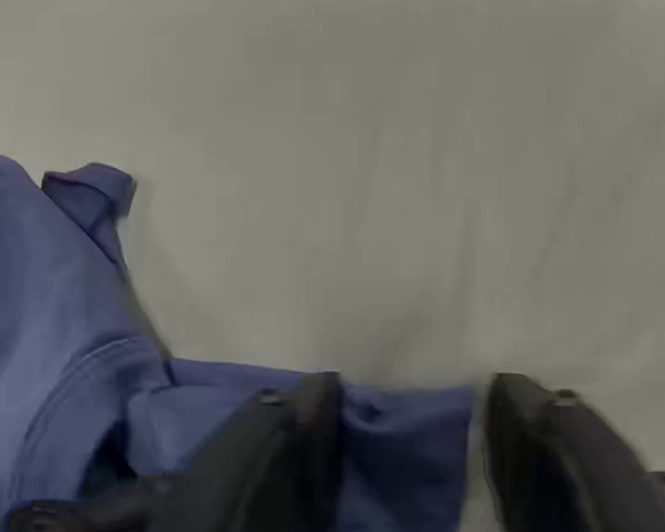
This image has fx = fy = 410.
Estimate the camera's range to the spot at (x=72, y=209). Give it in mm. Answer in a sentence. Measured from the camera, the spot at (x=72, y=209) is 150 mm away.
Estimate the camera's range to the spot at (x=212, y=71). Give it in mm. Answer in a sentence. Measured from the camera, the spot at (x=212, y=71) is 181 mm away.
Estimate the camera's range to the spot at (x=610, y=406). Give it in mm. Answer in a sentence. Measured from the camera, the spot at (x=610, y=406) is 92 mm away.
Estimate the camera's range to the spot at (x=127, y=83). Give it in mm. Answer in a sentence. Measured from the camera, the spot at (x=127, y=83) is 200 mm away.
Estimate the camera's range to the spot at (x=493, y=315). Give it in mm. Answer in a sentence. Measured from the camera, the spot at (x=493, y=315) is 111 mm away.
